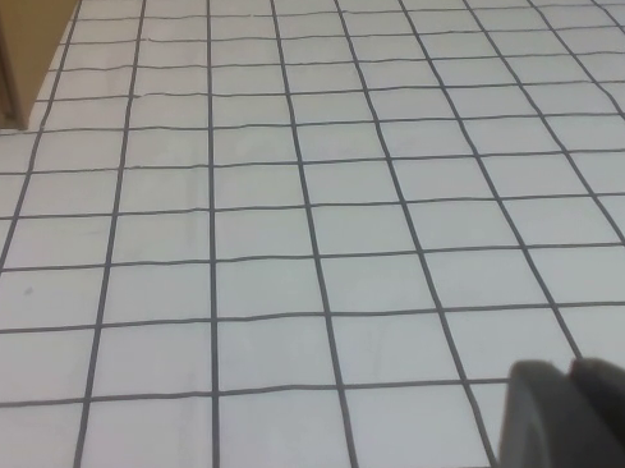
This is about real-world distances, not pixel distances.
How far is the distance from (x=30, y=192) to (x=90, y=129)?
0.065 m

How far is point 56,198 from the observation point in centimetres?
38.5

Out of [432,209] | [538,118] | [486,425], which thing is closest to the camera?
[486,425]

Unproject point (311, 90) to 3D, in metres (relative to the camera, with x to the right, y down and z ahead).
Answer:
(-0.001, -0.089, 0.483)

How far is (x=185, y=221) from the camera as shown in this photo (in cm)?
37.2

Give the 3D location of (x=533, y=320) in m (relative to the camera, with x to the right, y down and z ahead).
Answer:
(0.091, 0.036, 0.325)

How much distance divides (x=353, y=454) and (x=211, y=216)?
0.501 feet

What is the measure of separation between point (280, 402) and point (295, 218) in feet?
0.383

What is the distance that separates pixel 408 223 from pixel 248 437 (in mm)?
148

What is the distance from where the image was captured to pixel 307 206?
0.385 metres

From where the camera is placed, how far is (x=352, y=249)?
358mm

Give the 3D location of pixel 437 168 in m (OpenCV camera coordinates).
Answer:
(0.066, -0.035, 0.415)

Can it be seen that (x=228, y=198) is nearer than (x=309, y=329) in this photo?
No

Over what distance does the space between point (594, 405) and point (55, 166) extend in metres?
0.358

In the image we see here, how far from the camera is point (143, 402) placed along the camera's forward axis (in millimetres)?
282

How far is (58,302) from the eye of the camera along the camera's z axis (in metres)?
0.325

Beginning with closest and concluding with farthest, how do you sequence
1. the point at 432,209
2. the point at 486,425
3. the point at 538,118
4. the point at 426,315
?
the point at 486,425
the point at 426,315
the point at 432,209
the point at 538,118

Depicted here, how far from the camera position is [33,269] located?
13.45 inches

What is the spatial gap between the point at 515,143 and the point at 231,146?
0.156 meters

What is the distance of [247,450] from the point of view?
266mm

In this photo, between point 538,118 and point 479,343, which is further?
point 538,118

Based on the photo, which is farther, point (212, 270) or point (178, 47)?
point (178, 47)

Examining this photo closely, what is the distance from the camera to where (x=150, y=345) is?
30.5 centimetres
